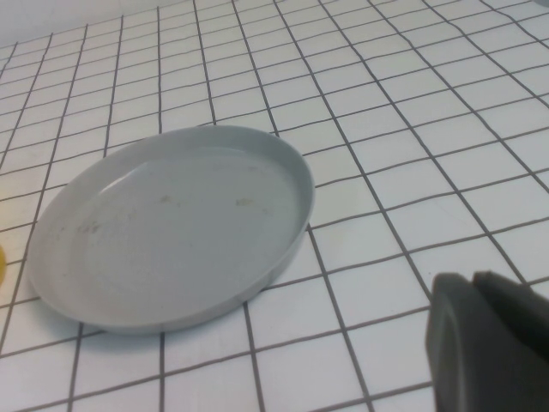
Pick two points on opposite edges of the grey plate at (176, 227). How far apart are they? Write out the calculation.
Physical size ≈ 18.8 cm
Opposite edges: (34, 286), (311, 176)
Apparent size = √((311 - 34)² + (286 - 176)²) = 298 px
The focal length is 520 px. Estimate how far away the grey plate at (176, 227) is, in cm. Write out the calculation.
Distance = focal length · physical size / apparent size = 520 · 18.8 / 298 = 32.8 cm
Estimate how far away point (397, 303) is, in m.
0.280
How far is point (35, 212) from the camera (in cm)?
40.3
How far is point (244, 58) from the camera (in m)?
0.536
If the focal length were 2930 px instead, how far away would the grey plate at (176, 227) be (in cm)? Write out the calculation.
Distance = focal length · physical size / apparent size = 2930 · 18.8 / 298 = 184.8 cm
